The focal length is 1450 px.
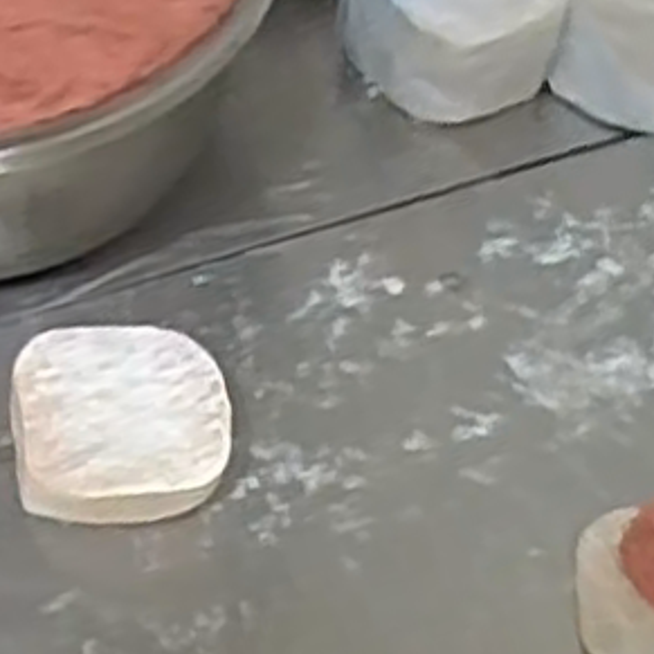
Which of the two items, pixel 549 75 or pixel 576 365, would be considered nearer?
pixel 576 365

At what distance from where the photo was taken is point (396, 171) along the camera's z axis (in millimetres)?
703

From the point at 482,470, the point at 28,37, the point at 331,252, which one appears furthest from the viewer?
the point at 331,252

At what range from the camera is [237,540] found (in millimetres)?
575

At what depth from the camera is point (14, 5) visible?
0.532 meters

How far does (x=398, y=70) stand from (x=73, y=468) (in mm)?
253

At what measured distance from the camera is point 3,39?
20.85 inches

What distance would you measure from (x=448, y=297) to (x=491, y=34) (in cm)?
12.1

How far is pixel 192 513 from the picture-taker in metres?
0.575

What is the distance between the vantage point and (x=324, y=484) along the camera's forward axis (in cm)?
59.1

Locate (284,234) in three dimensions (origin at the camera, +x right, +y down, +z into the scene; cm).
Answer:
(-2.0, -4.3, 67.1)

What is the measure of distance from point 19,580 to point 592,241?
295 millimetres

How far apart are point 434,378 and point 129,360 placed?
0.132 metres

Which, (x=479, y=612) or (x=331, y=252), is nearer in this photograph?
(x=479, y=612)

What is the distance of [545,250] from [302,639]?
0.221 m

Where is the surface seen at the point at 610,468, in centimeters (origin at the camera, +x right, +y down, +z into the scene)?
(11.5, 5.7, 60.1)

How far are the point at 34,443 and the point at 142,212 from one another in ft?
0.468

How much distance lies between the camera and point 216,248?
0.662m

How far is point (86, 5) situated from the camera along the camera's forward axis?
0.547 m

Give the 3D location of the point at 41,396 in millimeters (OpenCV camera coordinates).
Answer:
(-113, 28, 571)

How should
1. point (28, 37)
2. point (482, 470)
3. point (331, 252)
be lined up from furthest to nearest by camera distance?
point (331, 252) → point (482, 470) → point (28, 37)

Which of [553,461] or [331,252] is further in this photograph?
[331,252]

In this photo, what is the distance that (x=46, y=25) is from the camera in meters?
0.540
